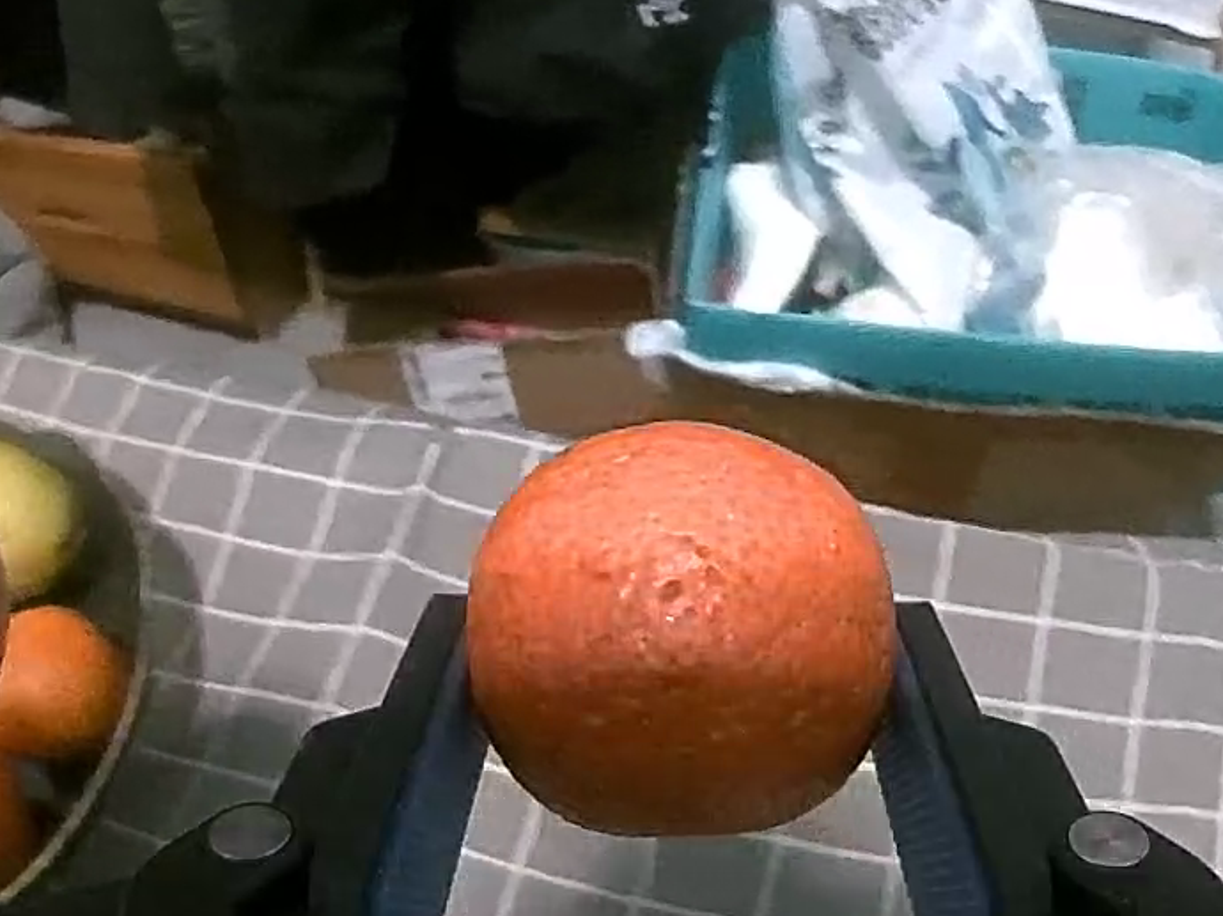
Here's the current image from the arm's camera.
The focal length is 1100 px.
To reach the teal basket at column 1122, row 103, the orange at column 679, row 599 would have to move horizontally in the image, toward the right.
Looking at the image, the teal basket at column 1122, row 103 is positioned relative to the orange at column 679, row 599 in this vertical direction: up.
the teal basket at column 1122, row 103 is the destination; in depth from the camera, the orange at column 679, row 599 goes farther
